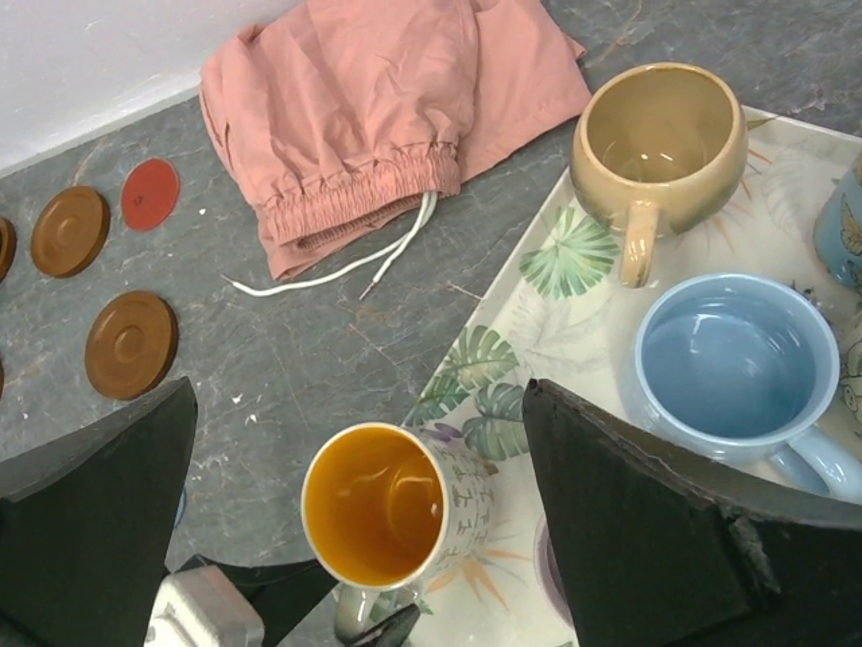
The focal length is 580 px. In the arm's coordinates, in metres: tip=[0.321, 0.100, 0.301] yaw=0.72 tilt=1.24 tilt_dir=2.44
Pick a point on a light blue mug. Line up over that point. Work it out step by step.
Light blue mug: at (729, 380)
Where the gripper would land: (525, 470)
Error right in the image ≈ 0.131 m
Error up in the image ≈ 0.050 m
Image right, in the arm's axes = (cos(yaw), sin(yaw)) = (cos(0.72), sin(0.72)) = (0.752, 0.659)
Image up, in the arm's axes = (-sin(yaw), cos(yaw)) = (-0.659, 0.752)
Move = error right · image right + error up · image up = 0.131 · (0.752, 0.659) + 0.050 · (-0.659, 0.752) = (0.066, 0.124) m
Goal = tip + move = (0.321, 0.100) + (0.066, 0.124) = (0.387, 0.224) m
Length of the move = √(0.066² + 0.124²) = 0.140 m
Lined up to begin with (within 0.02 m)? 0.140 ≥ 0.02, so no
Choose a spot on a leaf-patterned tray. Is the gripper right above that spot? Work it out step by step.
Leaf-patterned tray: at (550, 329)
Where the gripper would land: (525, 470)
Error right in the image ≈ 0.026 m
Error up in the image ≈ 0.098 m
Image right, in the arm's axes = (cos(yaw), sin(yaw)) = (cos(0.72), sin(0.72)) = (0.752, 0.659)
Image up, in the arm's axes = (-sin(yaw), cos(yaw)) = (-0.659, 0.752)
Move = error right · image right + error up · image up = 0.026 · (0.752, 0.659) + 0.098 · (-0.659, 0.752) = (-0.045, 0.091) m
Goal = tip + move = (0.321, 0.100) + (-0.045, 0.091) = (0.276, 0.191) m
Length of the move = √((-0.045)² + 0.091²) = 0.102 m
Lined up (within 0.02 m)? 0.102 ≥ 0.02, so no
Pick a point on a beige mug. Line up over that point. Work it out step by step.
Beige mug: at (661, 127)
Where the gripper would land: (525, 470)
Error right in the image ≈ 0.115 m
Error up in the image ≈ 0.221 m
Image right, in the arm's axes = (cos(yaw), sin(yaw)) = (cos(0.72), sin(0.72)) = (0.752, 0.659)
Image up, in the arm's axes = (-sin(yaw), cos(yaw)) = (-0.659, 0.752)
Move = error right · image right + error up · image up = 0.115 · (0.752, 0.659) + 0.221 · (-0.659, 0.752) = (-0.059, 0.242) m
Goal = tip + move = (0.321, 0.100) + (-0.059, 0.242) = (0.262, 0.342) m
Length of the move = √((-0.059)² + 0.242²) = 0.249 m
Lined up to begin with (within 0.02 m)? 0.249 ≥ 0.02, so no
